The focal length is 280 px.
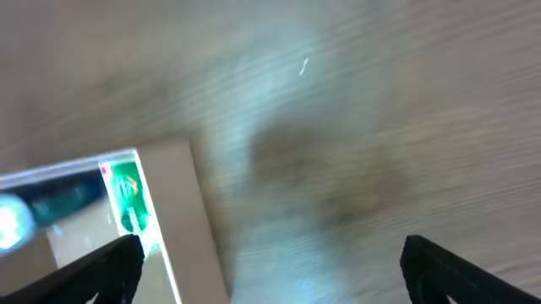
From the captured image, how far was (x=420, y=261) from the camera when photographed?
83 mm

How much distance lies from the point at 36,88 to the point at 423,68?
0.395 m

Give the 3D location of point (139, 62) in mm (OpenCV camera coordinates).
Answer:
(-131, -89, 277)

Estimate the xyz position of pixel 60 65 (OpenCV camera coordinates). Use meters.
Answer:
(-0.215, -0.089, 0.282)

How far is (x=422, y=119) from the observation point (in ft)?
0.878

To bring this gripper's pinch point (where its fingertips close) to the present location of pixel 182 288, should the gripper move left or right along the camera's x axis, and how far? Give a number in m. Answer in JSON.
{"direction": "left", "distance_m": 0.063}

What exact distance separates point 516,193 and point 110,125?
0.419 m

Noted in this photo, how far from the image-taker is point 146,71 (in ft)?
0.910

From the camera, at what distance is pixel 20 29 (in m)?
0.280

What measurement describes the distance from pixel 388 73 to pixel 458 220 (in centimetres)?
16.7

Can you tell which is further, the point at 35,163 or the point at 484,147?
the point at 35,163

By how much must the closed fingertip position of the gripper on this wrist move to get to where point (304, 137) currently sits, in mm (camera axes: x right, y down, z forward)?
(37, -49, 181)

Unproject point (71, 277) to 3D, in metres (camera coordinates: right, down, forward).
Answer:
(-0.047, 0.031, 0.065)

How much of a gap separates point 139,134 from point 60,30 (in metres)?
0.132

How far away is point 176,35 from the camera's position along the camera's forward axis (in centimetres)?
27.2

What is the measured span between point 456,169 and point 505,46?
12.3cm

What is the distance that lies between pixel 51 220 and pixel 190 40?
20.2 cm

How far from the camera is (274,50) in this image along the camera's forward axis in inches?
10.55

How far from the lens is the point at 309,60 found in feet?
0.876

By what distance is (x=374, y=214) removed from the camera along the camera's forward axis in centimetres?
28.1

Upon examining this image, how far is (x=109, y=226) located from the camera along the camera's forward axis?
29.8 cm

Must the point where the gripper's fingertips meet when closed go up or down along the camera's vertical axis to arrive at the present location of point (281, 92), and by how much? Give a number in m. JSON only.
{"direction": "up", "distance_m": 0.093}

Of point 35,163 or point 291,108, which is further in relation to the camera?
point 35,163

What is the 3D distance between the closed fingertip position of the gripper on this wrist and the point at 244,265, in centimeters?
22.1
